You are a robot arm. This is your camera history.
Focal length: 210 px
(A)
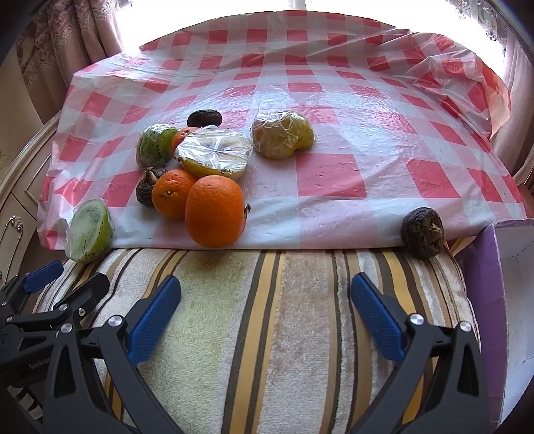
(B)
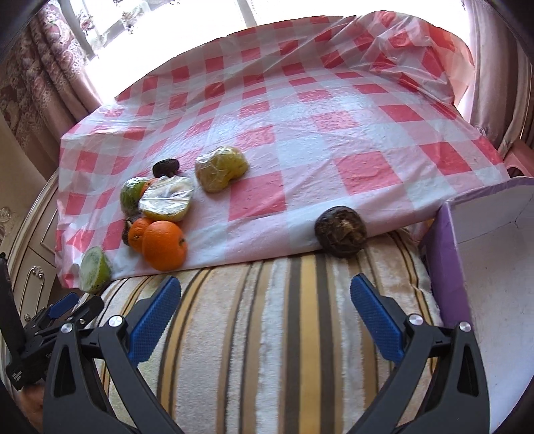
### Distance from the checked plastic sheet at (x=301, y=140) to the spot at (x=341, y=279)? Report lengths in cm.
Close to 17.6 centimeters.

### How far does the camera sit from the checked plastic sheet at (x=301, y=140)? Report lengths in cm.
It's roughly 23.9 centimeters from the lens.

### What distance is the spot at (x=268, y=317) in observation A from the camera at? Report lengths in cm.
It's about 9.1 centimeters away.

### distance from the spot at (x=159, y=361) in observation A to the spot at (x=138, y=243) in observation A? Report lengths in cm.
Around 10.5 centimeters.

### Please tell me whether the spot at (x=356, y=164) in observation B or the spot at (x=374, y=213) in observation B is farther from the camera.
Looks like the spot at (x=356, y=164) in observation B.

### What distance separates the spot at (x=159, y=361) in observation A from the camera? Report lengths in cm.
It's 7.3 centimeters away.

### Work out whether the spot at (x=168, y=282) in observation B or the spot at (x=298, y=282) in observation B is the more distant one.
It's the spot at (x=298, y=282) in observation B.

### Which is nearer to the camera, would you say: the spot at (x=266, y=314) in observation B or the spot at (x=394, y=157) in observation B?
The spot at (x=266, y=314) in observation B, by the look of it.

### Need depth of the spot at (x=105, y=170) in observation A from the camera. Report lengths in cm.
I'd say 23.0 centimeters.

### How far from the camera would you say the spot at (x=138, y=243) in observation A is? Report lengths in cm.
Around 14.7 centimeters.

